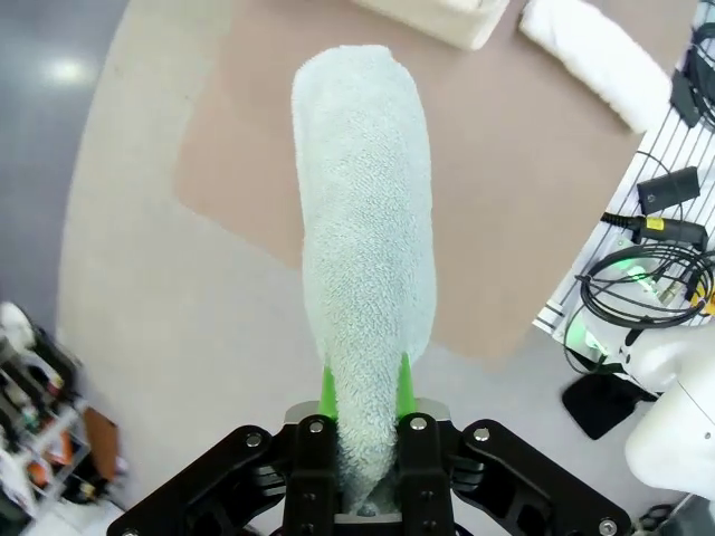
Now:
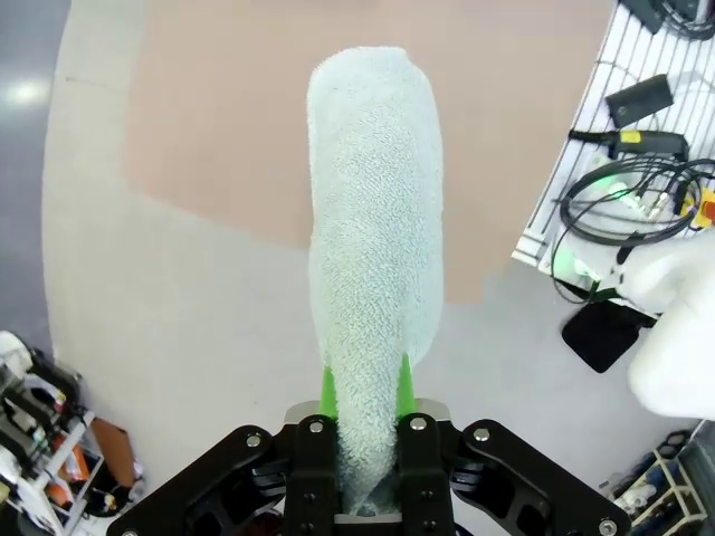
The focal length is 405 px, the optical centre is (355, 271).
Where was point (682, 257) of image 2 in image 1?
[685, 344]
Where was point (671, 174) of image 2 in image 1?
[687, 264]
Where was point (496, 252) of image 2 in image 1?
[518, 316]
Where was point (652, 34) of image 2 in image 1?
[689, 127]
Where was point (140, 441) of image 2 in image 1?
[128, 437]
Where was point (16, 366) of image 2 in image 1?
[16, 340]
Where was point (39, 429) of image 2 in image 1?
[30, 406]
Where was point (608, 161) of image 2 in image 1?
[631, 244]
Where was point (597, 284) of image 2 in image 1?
[604, 357]
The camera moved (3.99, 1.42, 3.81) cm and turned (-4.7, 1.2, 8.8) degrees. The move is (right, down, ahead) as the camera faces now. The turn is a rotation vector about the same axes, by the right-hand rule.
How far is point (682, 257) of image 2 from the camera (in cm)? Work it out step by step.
In image 1: (685, 344)
Lens distortion: too large to triangulate
Depth by eye ~ 39.1 cm
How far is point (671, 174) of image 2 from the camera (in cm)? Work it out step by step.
In image 1: (687, 264)
Lens distortion: too large to triangulate
Depth by eye ~ 56.6 cm
